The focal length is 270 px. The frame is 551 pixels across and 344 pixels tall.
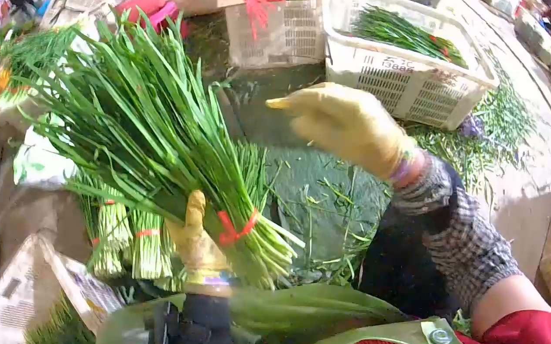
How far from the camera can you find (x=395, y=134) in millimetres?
257

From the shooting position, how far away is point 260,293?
0.514 metres

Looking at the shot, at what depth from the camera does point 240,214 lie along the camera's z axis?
373 millimetres

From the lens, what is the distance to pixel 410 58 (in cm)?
71.9

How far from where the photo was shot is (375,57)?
747 mm

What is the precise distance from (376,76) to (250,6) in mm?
481

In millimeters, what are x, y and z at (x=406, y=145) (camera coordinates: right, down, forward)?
(141, -31, 262)

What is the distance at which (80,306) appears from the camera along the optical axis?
36.8cm

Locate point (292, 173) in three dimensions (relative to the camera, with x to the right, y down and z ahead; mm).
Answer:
(57, 6, 900)

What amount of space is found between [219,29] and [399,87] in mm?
1012

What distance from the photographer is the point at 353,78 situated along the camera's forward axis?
0.836 meters

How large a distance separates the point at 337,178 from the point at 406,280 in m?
0.402

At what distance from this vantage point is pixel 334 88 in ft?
0.865

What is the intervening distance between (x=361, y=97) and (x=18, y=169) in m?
1.149

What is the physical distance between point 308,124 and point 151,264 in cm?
56.1

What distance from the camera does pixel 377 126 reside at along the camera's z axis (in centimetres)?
24.7

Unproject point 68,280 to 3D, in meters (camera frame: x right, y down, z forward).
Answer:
(-0.423, 0.219, 0.398)

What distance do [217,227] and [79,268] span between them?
1.602ft
